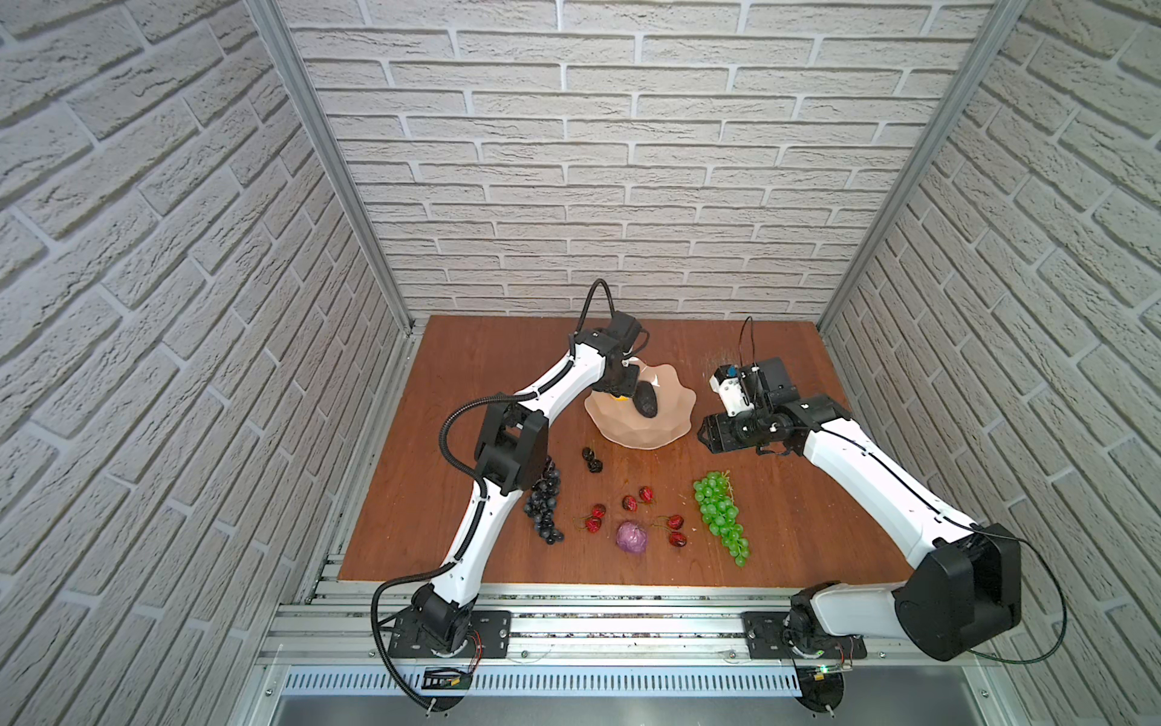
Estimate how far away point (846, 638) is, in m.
0.75
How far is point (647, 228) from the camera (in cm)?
106.5
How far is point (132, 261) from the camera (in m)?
0.51
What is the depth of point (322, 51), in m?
0.77
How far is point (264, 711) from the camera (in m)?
0.69
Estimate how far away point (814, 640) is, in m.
0.69
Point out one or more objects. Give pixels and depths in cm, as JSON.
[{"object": "green grape bunch", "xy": [715, 492], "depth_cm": 88.4}, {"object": "purple fake fig", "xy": [632, 538], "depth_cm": 81.8}, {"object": "black cherry pair", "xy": [594, 466], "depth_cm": 94.1}]
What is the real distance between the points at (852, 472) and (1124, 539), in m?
0.38
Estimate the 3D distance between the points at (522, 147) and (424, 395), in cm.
62.0
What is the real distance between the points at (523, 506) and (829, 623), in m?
0.55
